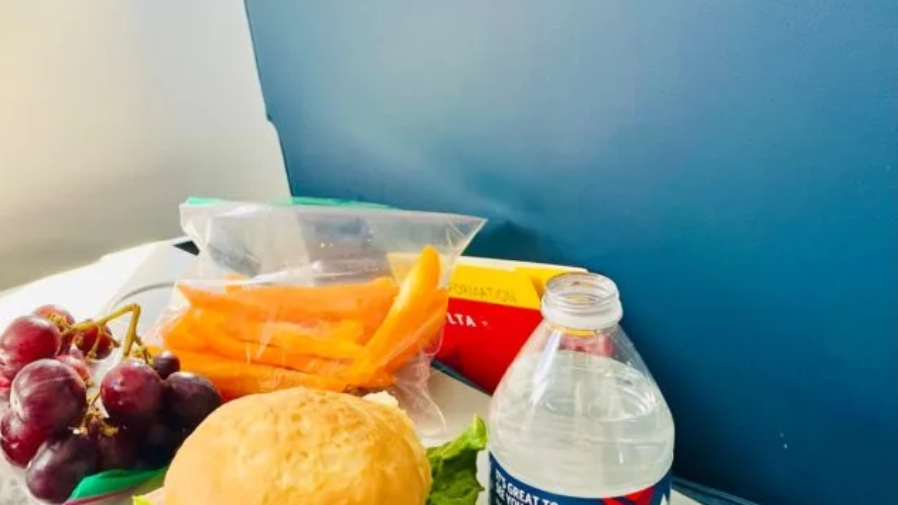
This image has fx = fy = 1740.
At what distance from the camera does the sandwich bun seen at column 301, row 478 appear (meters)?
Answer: Depth: 0.598 meters.
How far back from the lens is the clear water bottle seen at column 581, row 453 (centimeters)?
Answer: Around 65.8 centimeters.
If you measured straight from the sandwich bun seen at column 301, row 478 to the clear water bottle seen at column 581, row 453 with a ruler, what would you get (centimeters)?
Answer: Looks like 12.0 centimeters.
